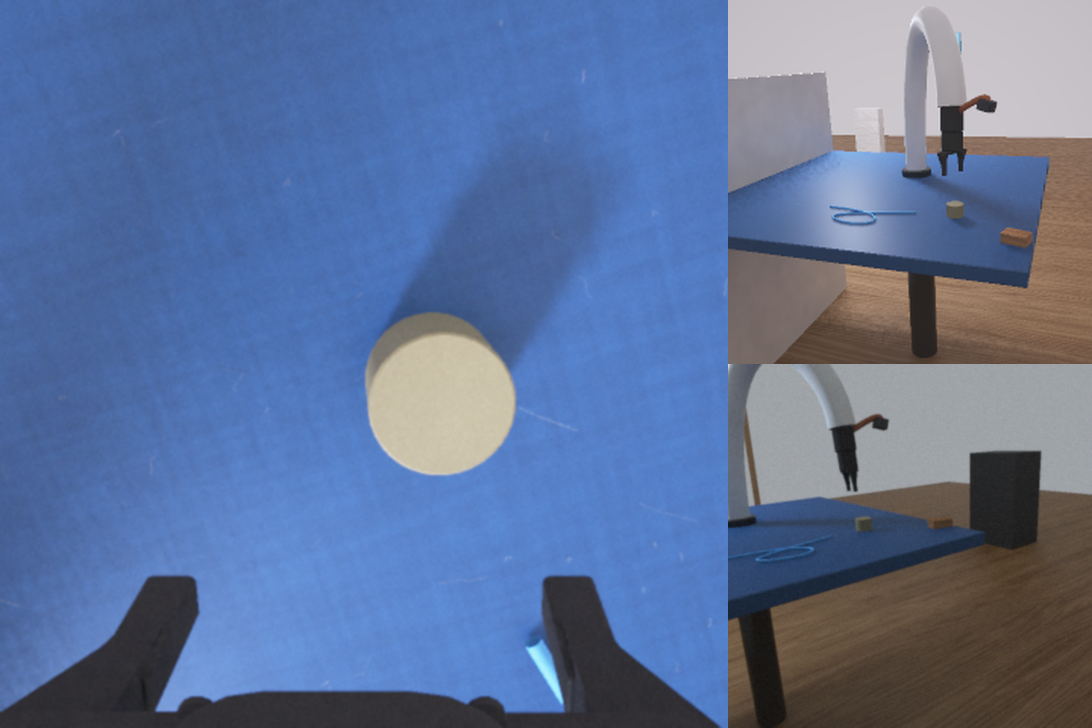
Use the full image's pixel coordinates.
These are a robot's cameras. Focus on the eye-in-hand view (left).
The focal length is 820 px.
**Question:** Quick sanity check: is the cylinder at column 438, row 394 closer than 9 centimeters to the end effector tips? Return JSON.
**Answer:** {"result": true}

